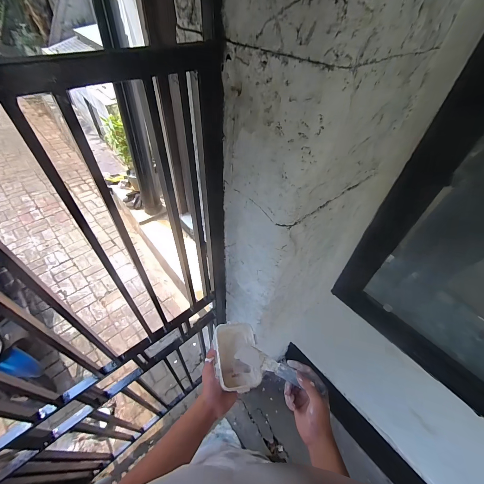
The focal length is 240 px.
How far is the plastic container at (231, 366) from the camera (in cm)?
54.9
